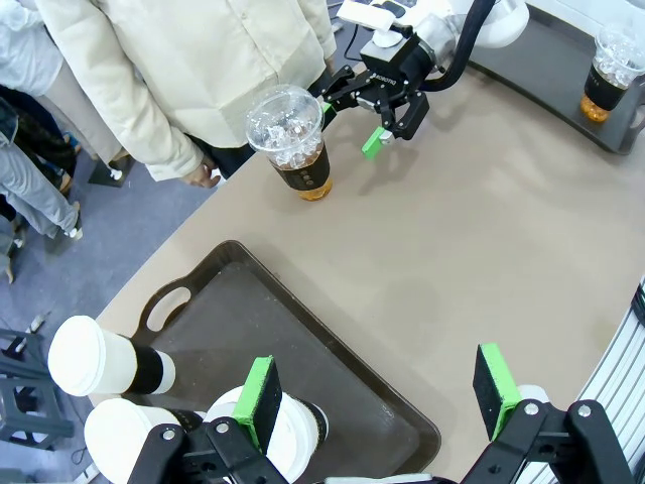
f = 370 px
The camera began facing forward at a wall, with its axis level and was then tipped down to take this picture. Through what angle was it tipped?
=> 64 degrees
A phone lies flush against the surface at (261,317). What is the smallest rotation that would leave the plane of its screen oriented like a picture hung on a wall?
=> 89 degrees
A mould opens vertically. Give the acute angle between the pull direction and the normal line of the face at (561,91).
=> 0 degrees
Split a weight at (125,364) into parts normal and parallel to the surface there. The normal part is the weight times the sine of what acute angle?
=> 7 degrees
